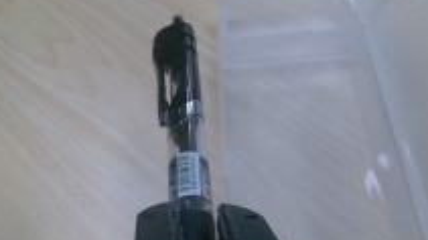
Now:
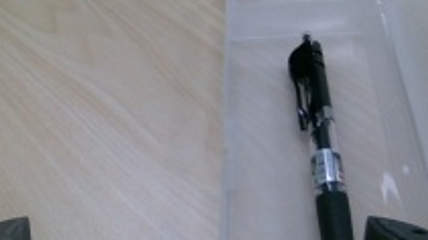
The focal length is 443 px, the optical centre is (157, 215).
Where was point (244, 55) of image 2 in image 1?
[238, 84]
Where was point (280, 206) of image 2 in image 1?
[279, 231]
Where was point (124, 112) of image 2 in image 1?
[128, 144]
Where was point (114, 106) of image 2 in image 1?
[118, 138]
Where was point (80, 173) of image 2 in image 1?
[90, 206]
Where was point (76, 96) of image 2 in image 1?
[81, 129]
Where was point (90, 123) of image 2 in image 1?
[96, 155]
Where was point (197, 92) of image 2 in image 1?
hidden
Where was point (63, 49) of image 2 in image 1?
[65, 82]
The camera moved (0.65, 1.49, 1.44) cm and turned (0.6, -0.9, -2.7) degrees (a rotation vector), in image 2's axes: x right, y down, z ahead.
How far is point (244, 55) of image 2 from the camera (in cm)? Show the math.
Same point in image 1: (238, 84)
Lens distortion: small
Without the rotation = (238, 84) rotated by (-0.6, 0.9, 2.7) degrees = (251, 93)
Disparity in y = 93 − 55 = 38 px
Pixels from centre = 93 − 215 = -122 px
Depth = (focal length × move down − pixels from centre × move ahead) ÷ disparity = (443 × 1.49 − (-122) × 1.44) ÷ 38 = (660.07 − (-175.68)) ÷ 38 = 835.75 ÷ 38 = 22.0 cm
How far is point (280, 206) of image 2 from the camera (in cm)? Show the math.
Same point in image 1: (279, 231)
Lens distortion: small
Without the rotation = (279, 231) rotated by (-0.6, 0.9, 2.7) degrees = (286, 242)
Disparity in y = 242 − 206 = 36 px
Pixels from centre = 242 − 215 = 27 px
Depth = (focal length × move down − pixels from centre × move ahead) ÷ disparity = (443 × 1.49 − 27 × 1.44) ÷ 36 = (660.07 − 38.88) ÷ 36 = 621.19 ÷ 36 = 17.3 cm
